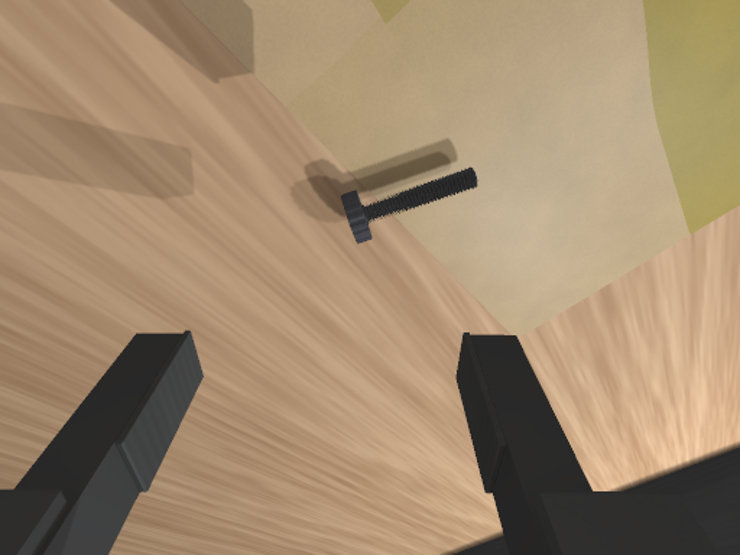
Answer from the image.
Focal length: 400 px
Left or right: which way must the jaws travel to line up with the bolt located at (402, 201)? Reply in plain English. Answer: With respect to the fingers, the bolt located at (402, 201) is located on the right.
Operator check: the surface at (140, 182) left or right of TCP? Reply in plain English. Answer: The side of the gripper that the surface at (140, 182) is on is the left.
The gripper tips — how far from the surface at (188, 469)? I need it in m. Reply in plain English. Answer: The straight-line distance between the gripper tips and the surface at (188, 469) is 0.217 m.
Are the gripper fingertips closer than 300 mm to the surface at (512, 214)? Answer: Yes.
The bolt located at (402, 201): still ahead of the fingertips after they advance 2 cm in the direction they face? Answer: Yes.
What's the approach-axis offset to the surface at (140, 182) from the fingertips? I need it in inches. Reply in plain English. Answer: Looking down the gripper's axis, the fingertips are behind the surface at (140, 182) by 2.2 in.
